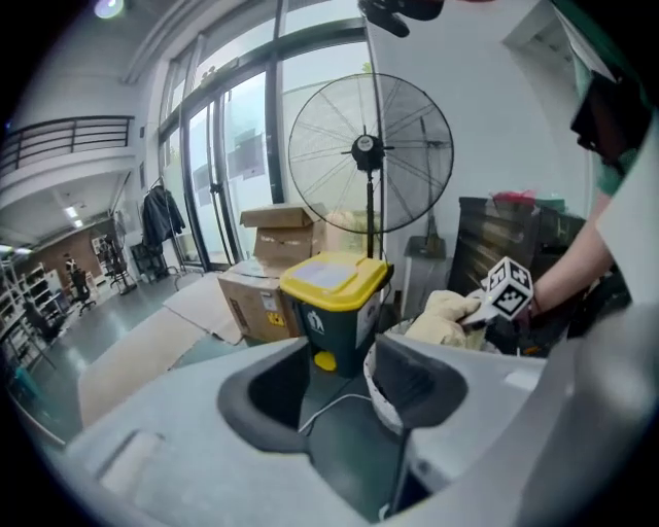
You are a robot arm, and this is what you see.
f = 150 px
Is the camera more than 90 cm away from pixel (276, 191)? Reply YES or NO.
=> YES
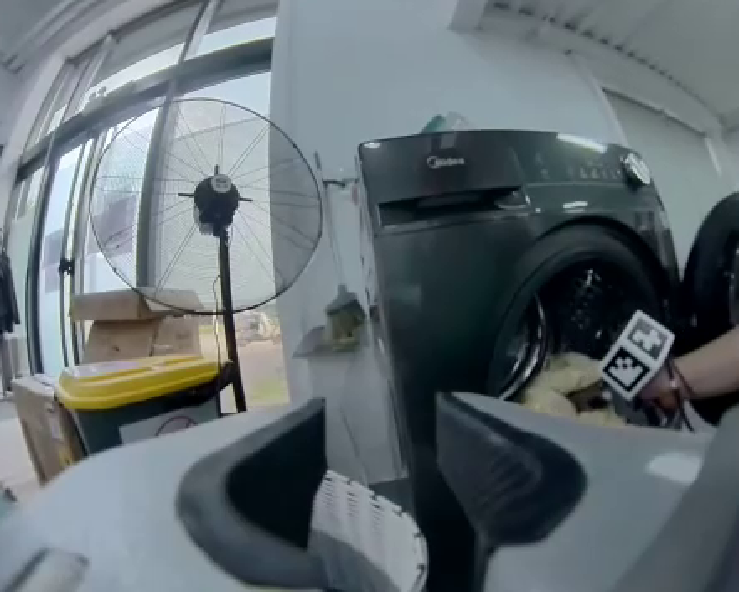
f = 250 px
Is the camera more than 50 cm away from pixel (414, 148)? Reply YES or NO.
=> NO
